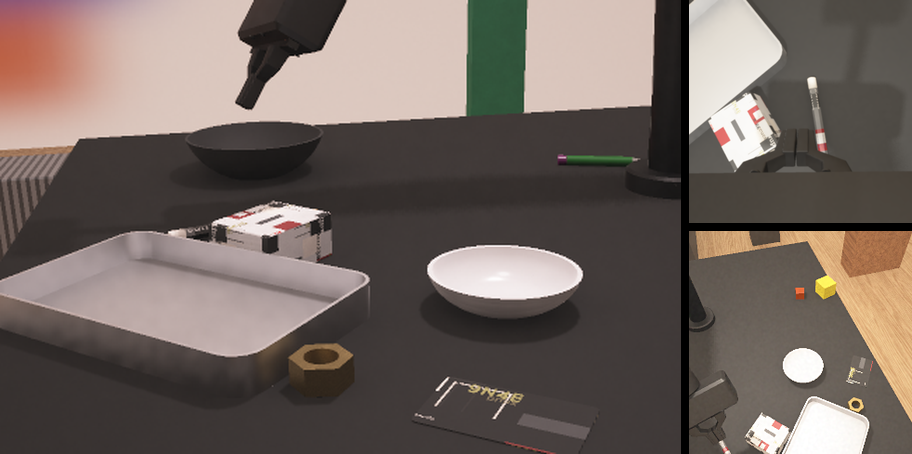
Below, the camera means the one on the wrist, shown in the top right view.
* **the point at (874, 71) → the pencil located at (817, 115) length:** 0.092 meters
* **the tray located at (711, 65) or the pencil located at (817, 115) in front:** The pencil
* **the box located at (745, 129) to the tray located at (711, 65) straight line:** 0.120 meters
